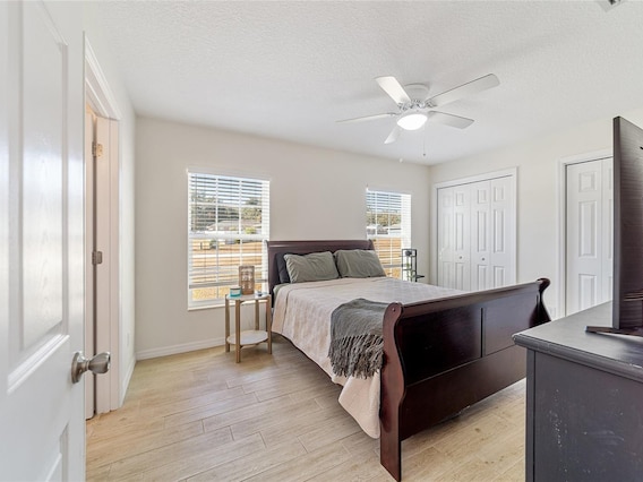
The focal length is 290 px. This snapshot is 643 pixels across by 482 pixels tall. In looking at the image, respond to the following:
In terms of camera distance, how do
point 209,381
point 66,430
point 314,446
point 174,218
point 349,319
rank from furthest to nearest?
point 174,218 → point 209,381 → point 349,319 → point 314,446 → point 66,430

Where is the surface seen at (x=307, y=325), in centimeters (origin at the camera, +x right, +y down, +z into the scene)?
(-12, 76, 263)

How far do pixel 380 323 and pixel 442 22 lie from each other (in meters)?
1.86

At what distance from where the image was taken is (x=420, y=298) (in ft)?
8.64

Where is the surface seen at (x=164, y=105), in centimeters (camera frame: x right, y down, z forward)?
(-148, -129, 285)

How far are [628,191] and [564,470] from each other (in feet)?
2.50

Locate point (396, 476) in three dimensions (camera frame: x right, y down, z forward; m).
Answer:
(0.39, 1.22, 1.49)

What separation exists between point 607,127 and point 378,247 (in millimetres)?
2992

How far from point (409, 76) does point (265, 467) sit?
9.13ft

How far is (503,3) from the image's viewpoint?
5.12 ft

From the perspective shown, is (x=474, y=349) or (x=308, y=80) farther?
(x=308, y=80)

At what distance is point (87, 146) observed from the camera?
210cm

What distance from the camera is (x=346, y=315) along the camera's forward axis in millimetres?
2142

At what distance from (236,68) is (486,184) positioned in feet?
12.1

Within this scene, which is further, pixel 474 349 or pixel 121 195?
pixel 121 195

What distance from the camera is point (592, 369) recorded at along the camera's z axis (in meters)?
0.69

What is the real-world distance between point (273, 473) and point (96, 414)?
144 cm

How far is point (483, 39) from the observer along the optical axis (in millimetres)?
1825

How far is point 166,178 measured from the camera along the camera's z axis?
321 centimetres

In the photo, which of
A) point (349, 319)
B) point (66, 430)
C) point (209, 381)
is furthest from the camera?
point (209, 381)

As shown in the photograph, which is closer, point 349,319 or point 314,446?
point 314,446

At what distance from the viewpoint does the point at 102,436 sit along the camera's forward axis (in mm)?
1915

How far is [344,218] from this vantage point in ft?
14.0
